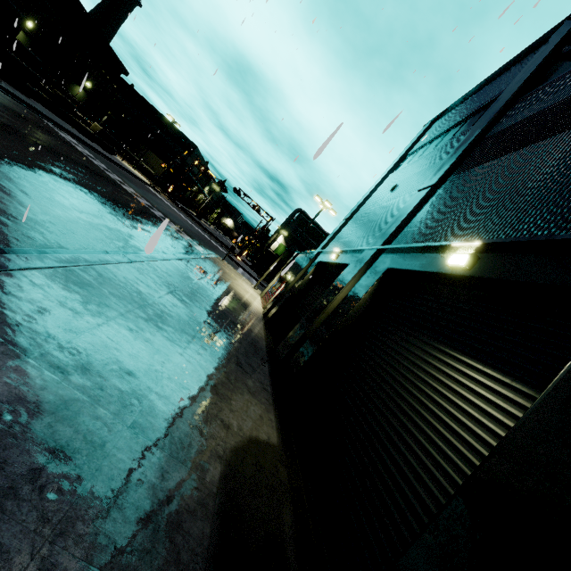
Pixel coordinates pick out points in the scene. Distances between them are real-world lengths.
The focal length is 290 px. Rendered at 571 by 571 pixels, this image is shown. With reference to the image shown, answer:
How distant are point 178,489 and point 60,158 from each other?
53.9ft

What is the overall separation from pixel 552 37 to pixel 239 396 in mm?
14469

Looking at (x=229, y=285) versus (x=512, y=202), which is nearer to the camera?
(x=512, y=202)

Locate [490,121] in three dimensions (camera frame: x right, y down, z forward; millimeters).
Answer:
(6096, -4874, 8500)

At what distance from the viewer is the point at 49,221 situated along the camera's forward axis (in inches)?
266

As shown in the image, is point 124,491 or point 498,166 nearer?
point 124,491

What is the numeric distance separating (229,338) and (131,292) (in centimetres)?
314

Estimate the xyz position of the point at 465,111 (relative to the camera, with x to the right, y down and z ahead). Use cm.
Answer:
(788, -761, 1252)

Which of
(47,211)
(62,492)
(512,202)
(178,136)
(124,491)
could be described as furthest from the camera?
(178,136)

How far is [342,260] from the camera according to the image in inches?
460

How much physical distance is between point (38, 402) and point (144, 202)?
77.9 ft

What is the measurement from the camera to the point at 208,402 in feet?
15.4

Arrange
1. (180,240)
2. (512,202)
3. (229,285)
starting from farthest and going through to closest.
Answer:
(180,240) > (229,285) > (512,202)

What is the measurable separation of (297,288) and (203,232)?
3410 centimetres

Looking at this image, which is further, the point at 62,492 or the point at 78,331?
the point at 78,331

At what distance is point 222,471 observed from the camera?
3.60 m

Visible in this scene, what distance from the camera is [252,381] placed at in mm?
6844

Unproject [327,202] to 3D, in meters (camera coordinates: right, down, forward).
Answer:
(3.64, -7.17, 24.53)

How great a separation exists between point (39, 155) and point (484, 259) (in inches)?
597

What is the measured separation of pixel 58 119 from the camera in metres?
24.6

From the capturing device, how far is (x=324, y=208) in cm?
2567

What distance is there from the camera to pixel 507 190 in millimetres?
5555

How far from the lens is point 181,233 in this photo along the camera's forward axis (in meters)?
23.4
